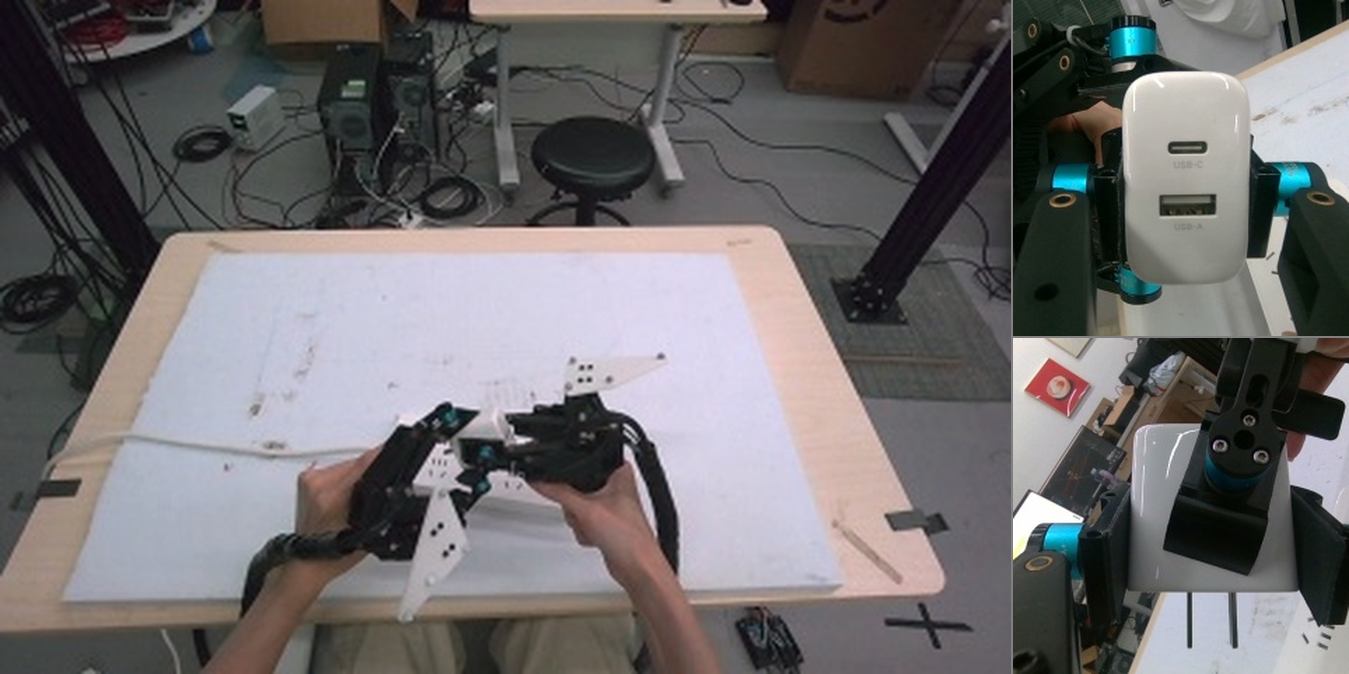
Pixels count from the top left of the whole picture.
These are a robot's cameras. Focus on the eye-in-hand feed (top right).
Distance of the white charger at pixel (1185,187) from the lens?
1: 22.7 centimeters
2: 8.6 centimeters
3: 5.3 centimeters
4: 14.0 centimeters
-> 2
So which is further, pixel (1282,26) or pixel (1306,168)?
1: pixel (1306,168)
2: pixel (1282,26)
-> 2
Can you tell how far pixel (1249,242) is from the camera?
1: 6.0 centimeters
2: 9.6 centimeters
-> 2
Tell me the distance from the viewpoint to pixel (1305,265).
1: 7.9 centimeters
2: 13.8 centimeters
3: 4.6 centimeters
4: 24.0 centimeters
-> 1
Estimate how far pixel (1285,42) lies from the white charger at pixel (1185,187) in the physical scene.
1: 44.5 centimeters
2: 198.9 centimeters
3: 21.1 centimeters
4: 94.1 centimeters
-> 2
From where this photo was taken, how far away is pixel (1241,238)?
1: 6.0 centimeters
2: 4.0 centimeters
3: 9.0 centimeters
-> 3
